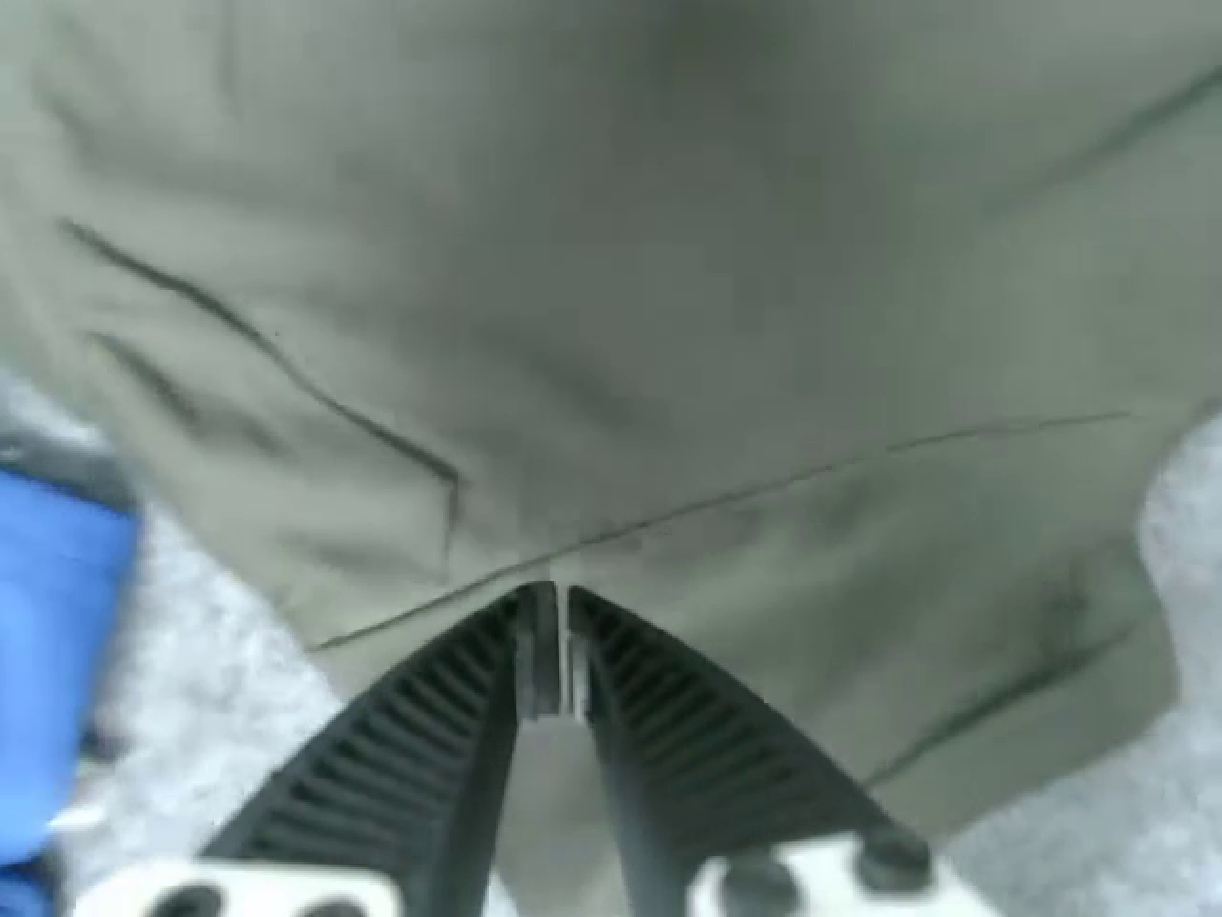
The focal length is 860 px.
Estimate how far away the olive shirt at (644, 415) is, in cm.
14.6
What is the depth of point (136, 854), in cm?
17.7
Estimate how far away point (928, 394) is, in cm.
14.4
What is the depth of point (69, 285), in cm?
14.8
